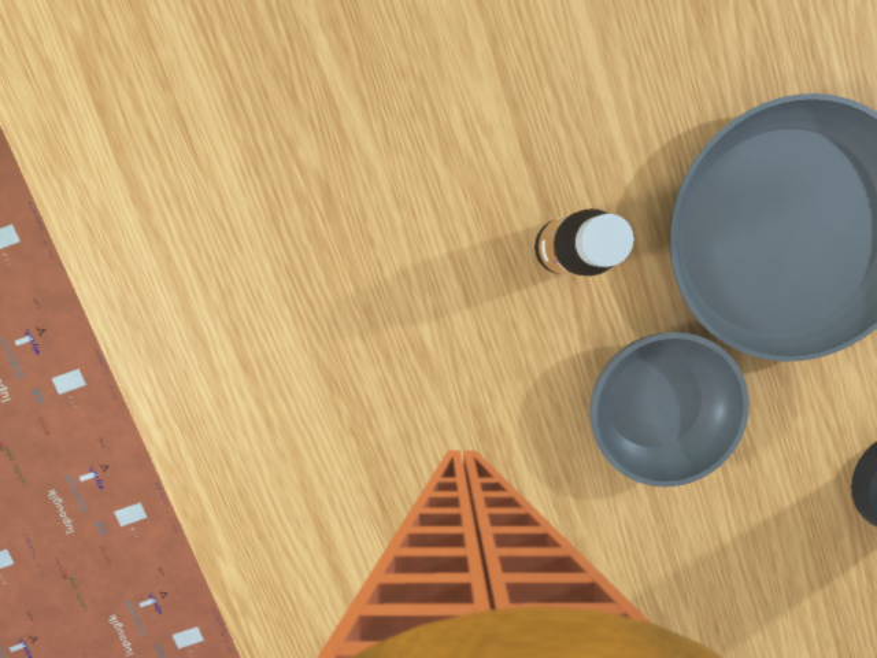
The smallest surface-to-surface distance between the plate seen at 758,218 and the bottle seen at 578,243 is 5.1 centimeters.
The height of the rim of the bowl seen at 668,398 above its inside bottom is 2.6 centimeters.
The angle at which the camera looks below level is 82 deg.
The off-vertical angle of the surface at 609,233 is 90 deg.
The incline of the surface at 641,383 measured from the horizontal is 0 deg.
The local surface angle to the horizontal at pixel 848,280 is 0 deg.
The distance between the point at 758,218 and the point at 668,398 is 15.4 centimeters.
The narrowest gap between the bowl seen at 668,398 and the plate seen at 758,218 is 0.6 centimeters.
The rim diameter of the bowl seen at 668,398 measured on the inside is 11.0 centimeters.
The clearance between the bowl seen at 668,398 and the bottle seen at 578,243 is 6.4 centimeters.
